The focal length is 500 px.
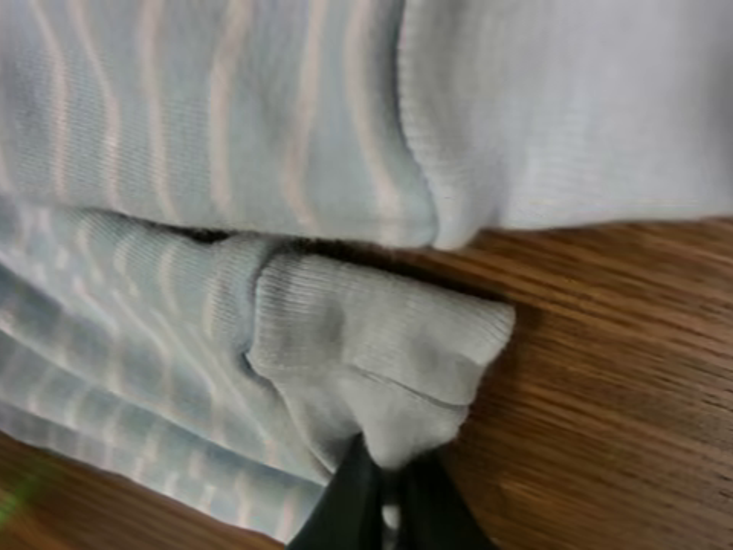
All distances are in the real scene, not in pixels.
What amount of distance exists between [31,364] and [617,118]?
13.5cm

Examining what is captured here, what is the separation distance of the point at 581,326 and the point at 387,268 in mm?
30

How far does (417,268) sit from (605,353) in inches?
1.19

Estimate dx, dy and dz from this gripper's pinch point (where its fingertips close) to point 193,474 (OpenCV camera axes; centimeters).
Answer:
(-4.6, 1.1, 2.2)

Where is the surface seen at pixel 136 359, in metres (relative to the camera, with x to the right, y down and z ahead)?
(-0.047, 0.017, 0.104)

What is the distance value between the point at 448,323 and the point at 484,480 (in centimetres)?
4.1

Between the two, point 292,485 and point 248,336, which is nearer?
point 248,336

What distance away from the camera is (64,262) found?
0.09 meters

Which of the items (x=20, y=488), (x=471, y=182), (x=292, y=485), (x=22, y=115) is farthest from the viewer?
(x=20, y=488)

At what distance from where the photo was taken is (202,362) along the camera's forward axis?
0.09 metres

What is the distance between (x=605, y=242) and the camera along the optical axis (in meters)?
0.06

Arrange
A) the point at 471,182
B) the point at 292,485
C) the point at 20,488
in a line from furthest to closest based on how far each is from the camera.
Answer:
the point at 20,488, the point at 292,485, the point at 471,182

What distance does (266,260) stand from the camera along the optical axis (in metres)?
0.07

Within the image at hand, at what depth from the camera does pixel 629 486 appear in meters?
0.08

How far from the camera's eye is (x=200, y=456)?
11.5cm

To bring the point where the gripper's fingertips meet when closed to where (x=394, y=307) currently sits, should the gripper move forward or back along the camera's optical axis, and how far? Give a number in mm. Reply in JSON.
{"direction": "back", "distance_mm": 23}

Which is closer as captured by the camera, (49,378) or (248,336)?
(248,336)

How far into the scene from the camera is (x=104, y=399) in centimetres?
11.9

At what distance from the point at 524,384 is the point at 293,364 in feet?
0.12

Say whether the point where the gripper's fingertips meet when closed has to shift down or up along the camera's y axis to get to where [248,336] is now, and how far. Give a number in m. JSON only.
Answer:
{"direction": "up", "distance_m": 0.025}

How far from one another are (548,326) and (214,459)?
0.08 metres

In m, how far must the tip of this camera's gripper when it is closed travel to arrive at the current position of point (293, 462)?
0.02

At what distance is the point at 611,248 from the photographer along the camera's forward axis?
0.06 m

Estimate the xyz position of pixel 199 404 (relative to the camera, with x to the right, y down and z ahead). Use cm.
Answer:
(-3.4, 2.6, 10.3)

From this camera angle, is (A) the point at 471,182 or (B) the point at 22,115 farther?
(B) the point at 22,115

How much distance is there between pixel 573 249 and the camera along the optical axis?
0.06 m

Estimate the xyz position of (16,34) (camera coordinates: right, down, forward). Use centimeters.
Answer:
(-4.4, -3.0, 6.5)
